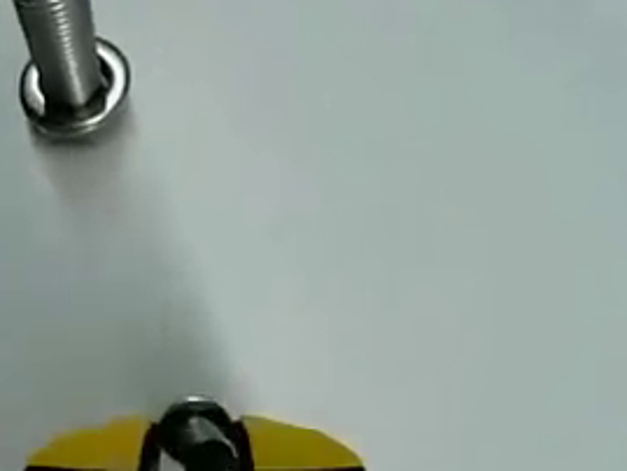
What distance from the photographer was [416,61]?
0.639 feet

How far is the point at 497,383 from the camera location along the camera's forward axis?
0.539ft

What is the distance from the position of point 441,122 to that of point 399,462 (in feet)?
0.408

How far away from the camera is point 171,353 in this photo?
13.5 cm

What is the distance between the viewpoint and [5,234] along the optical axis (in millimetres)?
128

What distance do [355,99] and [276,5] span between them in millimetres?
50

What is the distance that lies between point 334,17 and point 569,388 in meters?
0.177

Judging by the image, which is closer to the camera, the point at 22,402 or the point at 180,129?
the point at 22,402

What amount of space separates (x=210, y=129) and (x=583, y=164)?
0.175 metres

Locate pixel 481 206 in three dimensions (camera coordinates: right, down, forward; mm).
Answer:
(65, -10, 183)

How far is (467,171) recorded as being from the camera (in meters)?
0.185

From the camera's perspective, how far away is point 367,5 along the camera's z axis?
198 millimetres

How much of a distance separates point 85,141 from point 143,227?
0.117ft

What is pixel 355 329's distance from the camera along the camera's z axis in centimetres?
15.4

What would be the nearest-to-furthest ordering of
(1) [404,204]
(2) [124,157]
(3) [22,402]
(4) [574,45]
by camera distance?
(3) [22,402] < (2) [124,157] < (1) [404,204] < (4) [574,45]

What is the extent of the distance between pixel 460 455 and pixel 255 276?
95 millimetres

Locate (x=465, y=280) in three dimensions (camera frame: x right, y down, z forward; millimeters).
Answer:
(55, 16, 171)

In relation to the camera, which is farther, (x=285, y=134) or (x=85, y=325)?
(x=285, y=134)

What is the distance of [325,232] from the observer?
0.160 metres

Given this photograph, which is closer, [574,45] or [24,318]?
[24,318]

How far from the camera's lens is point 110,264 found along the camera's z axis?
13.6cm

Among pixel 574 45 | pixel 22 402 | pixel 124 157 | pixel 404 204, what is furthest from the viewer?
pixel 574 45

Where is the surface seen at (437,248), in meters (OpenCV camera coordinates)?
(0.044, 0.005, 0.171)
